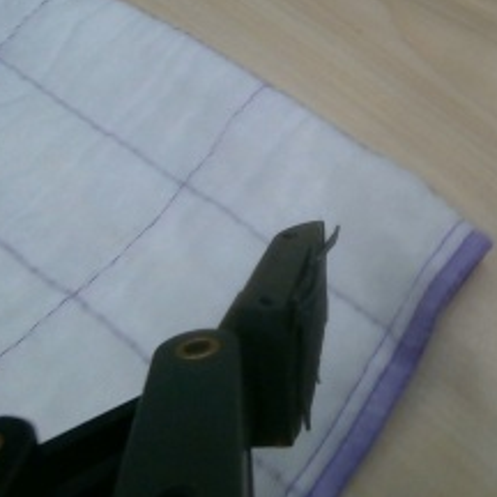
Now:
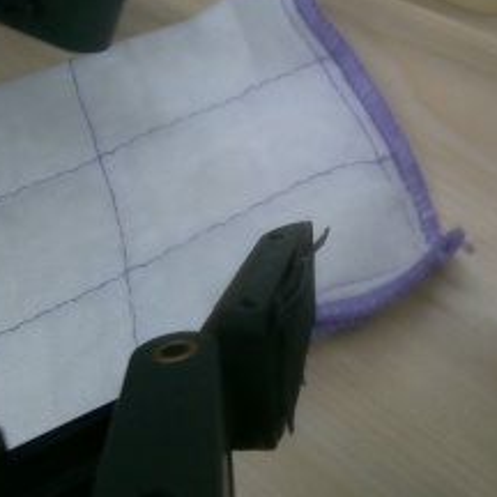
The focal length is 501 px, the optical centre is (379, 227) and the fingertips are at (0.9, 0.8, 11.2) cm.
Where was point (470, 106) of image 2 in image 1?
[447, 50]
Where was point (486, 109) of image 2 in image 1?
[461, 53]
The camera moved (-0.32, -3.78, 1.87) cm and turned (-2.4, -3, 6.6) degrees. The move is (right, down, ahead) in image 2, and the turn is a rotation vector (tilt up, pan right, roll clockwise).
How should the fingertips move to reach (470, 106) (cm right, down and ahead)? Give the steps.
Same point in image 1: (447, 50)
Lens distortion: small
With the camera's turn undone = (447, 50) rotated by (2.4, 3, -6.6) degrees = (453, 16)
Shift in y = 16 − 106 = -90 px
Pixels from centre = 16 − 227 = -211 px
Depth = (focal length × move down − pixels from centre × move ahead) / shift = (501 × (-3.78) − (-211) × 1.87) / (-90) = (-1893.78 − (-394.57)) / (-90) = -1499.21 / (-90) = 16.7 cm
Right of the camera = (x − centre x) × depth / focal length = (470 − 379) × 16.7 / 501 = 3.0 cm
Down from the camera = (y − centre y) × depth / focal length = (106 − 227) × 16.7 / 501 = -4.0 cm
Offset = (right, down, depth) − fingertips = (3.0, -4.0, 16.7) − (0.9, 0.8, 11.2) = (2.1, -4.8, 5.5) cm
Between the fingers? no
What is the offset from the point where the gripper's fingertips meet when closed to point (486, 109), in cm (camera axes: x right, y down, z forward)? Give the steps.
Same point in image 1: (461, 53)
Lens distortion: small
With the camera's turn undone = (461, 53) rotated by (2.4, 3, -6.6) degrees = (467, 17)
Shift in y = 17 − 109 = -92 px
Pixels from centre = 17 − 227 = -210 px
Depth = (focal length × move down − pixels from centre × move ahead) / shift = (501 × (-3.78) − (-210) × 1.87) / (-92) = (-1893.78 − (-392.7)) / (-92) = -1501.08 / (-92) = 16.3 cm
Right of the camera = (x − centre x) × depth / focal length = (486 − 379) × 16.3 / 501 = 3.5 cm
Down from the camera = (y − centre y) × depth / focal length = (109 − 227) × 16.3 / 501 = -3.8 cm
Offset = (right, down, depth) − fingertips = (3.5, -3.8, 16.3) − (0.9, 0.8, 11.2) = (2.6, -4.6, 5.1) cm
Between the fingers? no
